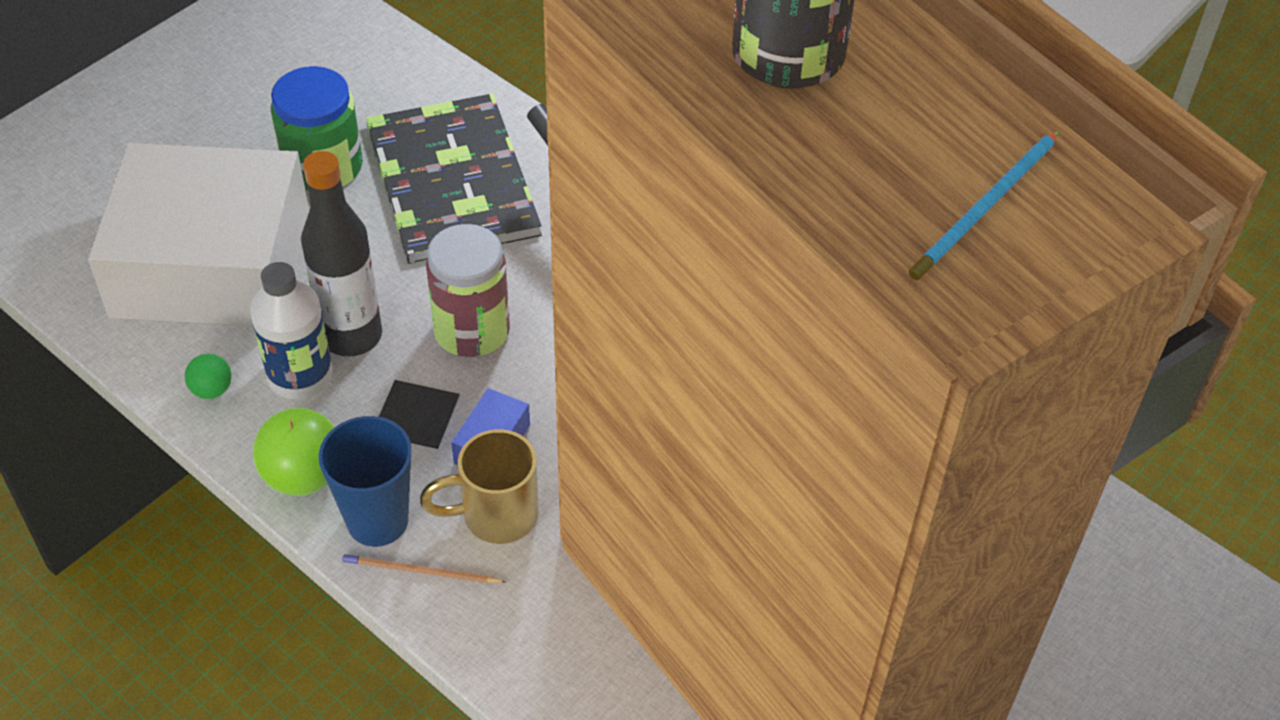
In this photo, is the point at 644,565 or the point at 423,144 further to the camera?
the point at 423,144

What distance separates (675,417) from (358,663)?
48.66 inches

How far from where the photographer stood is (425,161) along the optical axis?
1757 millimetres

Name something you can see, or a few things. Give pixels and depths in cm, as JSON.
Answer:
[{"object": "box", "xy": [196, 231], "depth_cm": 159.3}, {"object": "book", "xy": [451, 173], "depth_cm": 174.6}]

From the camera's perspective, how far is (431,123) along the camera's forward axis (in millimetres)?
1792

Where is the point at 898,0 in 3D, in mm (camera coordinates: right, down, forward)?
(154, -214, 1002)

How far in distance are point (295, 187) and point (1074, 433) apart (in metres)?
0.939

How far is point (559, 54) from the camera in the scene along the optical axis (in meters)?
1.023

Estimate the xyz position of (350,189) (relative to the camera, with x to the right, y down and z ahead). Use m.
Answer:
(-0.302, -0.178, 1.750)

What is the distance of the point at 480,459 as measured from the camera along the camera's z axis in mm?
1486

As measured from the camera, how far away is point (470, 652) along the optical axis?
1.419 m

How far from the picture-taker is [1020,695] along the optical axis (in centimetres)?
140.4

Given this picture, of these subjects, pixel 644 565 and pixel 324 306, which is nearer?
pixel 644 565

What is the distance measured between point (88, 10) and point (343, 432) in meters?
0.671

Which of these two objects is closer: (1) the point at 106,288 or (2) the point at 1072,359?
(2) the point at 1072,359

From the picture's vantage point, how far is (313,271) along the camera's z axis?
1.526 metres

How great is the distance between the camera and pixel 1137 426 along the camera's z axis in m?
1.121

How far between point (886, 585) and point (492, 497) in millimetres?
518
